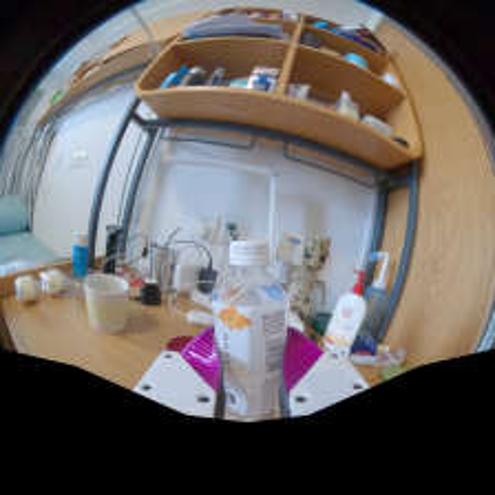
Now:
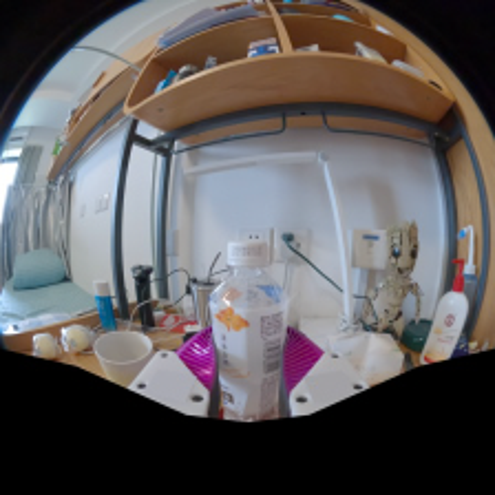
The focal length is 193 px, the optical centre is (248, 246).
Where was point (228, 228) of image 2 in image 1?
[186, 209]
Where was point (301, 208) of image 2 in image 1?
[247, 207]
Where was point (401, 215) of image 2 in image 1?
[326, 230]
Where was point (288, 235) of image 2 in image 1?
[231, 225]
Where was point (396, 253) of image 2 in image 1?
[309, 254]
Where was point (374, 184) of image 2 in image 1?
[309, 203]
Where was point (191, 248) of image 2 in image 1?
[152, 219]
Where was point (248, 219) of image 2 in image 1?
[204, 206]
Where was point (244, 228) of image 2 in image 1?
[199, 212]
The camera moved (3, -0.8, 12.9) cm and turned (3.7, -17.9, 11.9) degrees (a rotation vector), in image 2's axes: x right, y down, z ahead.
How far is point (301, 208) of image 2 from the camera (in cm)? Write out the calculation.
Same point in image 1: (247, 207)
Lens distortion: small
Corrected for the turn = (247, 207) rotated by (-3.7, 17.9, -11.9) degrees = (301, 213)
Disparity in y = 213 - 208 = 5 px, too small to triangulate
Depth by eye ≈ 44.3 cm
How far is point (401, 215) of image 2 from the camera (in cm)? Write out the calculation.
Same point in image 1: (326, 230)
Lens distortion: too large to triangulate
Depth by eye ≈ 35.1 cm
